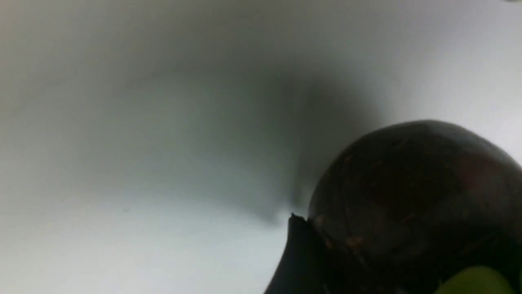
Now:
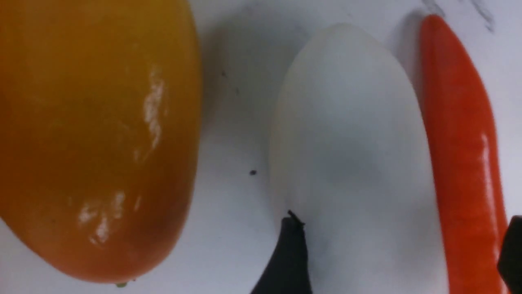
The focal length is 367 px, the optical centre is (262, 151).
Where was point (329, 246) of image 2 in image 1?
out of view
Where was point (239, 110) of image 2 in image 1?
out of view
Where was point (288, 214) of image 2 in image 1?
on the gripper
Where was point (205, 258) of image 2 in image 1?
out of view
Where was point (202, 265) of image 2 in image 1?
out of view
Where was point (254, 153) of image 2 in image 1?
out of view
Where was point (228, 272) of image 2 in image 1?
out of view
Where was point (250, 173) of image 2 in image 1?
out of view
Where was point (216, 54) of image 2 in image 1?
out of view
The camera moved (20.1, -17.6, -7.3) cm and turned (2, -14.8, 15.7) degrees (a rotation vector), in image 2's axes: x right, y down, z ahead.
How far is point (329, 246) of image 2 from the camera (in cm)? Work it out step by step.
Match in image 1: out of view, so can't triangulate
Estimated depth ≈ 11.1 cm
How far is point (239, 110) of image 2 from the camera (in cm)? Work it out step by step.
Match in image 1: out of view, so can't triangulate
Estimated depth ≈ 16.2 cm
